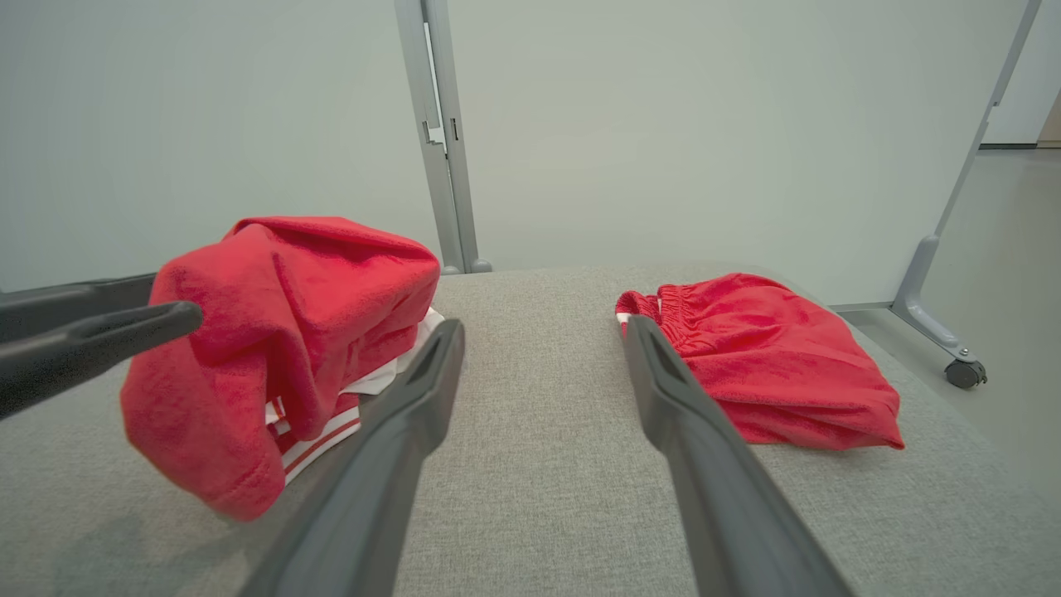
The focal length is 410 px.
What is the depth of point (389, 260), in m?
0.258
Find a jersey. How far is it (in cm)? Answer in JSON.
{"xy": [283, 332], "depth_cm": 17.5}
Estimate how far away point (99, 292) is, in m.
0.146
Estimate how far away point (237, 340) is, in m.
0.164
